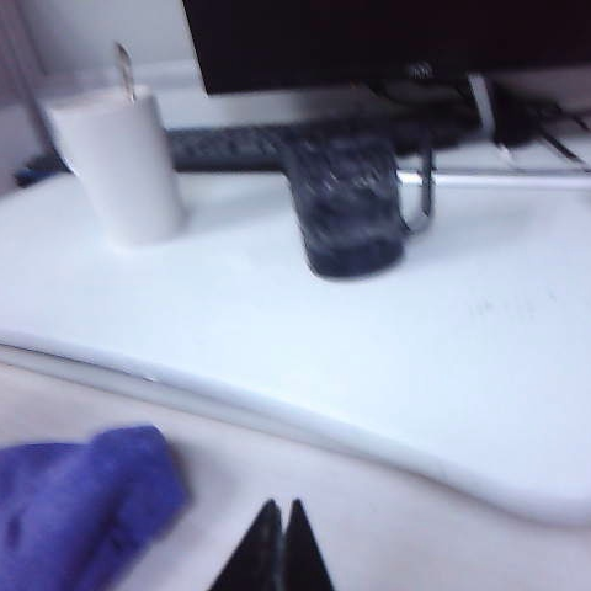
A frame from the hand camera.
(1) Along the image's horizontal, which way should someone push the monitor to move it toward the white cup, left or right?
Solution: Left
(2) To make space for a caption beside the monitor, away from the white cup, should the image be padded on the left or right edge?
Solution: Right
